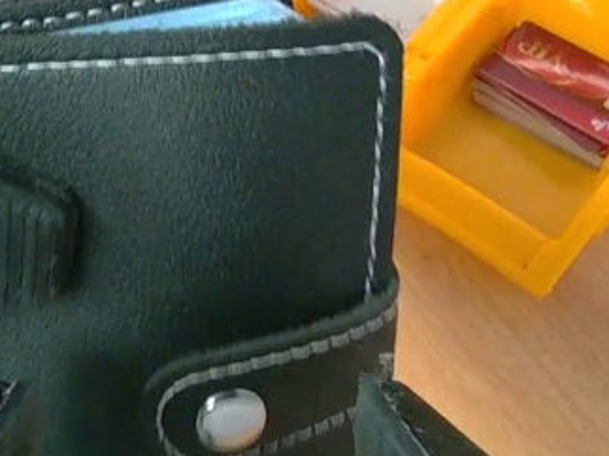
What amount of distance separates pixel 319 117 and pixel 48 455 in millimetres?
65

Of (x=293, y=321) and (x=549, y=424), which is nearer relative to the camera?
(x=293, y=321)

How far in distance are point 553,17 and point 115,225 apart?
0.436m

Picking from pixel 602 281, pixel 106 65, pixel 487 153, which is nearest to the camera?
pixel 106 65

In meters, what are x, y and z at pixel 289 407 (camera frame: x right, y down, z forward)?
(-0.002, 0.025, 0.108)

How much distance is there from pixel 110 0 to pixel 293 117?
0.028m

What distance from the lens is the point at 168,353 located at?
0.102m

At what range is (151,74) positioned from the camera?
8.5 cm

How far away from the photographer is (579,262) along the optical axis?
43.3 cm

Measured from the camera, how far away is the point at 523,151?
1.521 feet

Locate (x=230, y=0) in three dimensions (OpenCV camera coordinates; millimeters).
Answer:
(-9, -29, 92)

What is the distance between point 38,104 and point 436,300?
1.167 ft

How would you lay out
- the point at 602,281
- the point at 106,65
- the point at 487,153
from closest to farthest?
the point at 106,65
the point at 602,281
the point at 487,153

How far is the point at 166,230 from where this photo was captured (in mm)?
94

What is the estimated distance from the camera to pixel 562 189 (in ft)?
1.481

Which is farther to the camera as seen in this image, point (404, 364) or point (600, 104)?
point (600, 104)

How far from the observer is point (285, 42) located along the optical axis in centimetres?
8.5

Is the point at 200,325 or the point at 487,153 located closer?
the point at 200,325

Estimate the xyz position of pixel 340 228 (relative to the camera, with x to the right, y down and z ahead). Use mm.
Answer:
(4, 0, 97)

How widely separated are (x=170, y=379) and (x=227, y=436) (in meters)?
0.012

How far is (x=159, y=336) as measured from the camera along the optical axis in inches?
3.97

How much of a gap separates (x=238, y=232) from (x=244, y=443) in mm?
33

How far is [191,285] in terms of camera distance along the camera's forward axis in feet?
0.321
